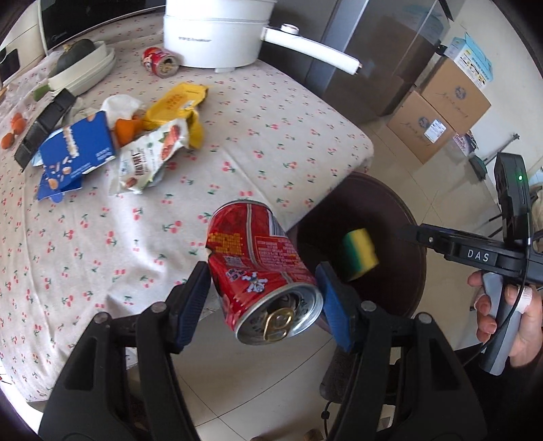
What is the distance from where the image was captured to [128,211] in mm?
179

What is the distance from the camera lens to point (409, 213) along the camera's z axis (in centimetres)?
30.6

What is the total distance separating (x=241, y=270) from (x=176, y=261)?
0.096 meters

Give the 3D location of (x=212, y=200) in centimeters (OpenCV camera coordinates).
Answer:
(-5.0, -1.3, 20.1)

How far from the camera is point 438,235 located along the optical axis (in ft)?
0.469

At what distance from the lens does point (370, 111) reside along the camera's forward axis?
2.534 ft

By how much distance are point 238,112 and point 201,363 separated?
0.516 meters

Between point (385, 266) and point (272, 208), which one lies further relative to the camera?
point (385, 266)

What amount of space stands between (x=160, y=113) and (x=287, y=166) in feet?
0.598

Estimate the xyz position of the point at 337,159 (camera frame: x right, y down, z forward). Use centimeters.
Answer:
(10.4, -7.5, 27.1)

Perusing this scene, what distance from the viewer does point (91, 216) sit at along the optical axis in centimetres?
17.6

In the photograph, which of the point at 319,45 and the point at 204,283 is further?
the point at 319,45

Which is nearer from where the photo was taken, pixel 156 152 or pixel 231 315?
pixel 231 315

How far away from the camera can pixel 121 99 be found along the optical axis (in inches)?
8.27

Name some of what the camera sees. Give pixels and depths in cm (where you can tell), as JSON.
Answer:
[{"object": "dented red drink can", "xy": [263, 271], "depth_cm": 9.3}, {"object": "table", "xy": [265, 112], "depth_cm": 29.4}, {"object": "white snack bag", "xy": [149, 159], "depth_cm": 19.7}, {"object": "dark brown bin", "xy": [404, 217], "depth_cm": 31.4}, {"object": "blue carton", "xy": [78, 149]}, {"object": "yellow wrapper", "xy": [176, 102], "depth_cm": 24.9}]

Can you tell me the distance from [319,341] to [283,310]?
1.584ft

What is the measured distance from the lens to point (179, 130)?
19.8 cm

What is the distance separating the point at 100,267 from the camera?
0.158 meters
